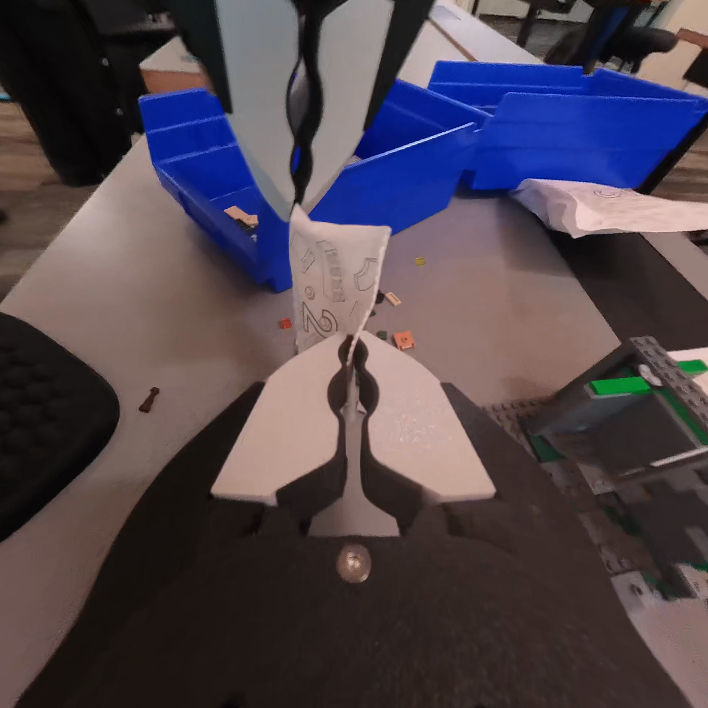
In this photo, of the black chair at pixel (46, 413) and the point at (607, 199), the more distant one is the point at (607, 199).
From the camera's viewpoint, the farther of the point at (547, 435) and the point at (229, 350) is the point at (229, 350).
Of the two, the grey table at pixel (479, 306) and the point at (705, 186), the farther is the point at (705, 186).
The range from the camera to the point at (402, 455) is 72 millimeters.
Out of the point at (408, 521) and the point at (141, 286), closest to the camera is the point at (408, 521).
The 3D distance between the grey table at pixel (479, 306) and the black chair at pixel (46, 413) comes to 346 millimeters.
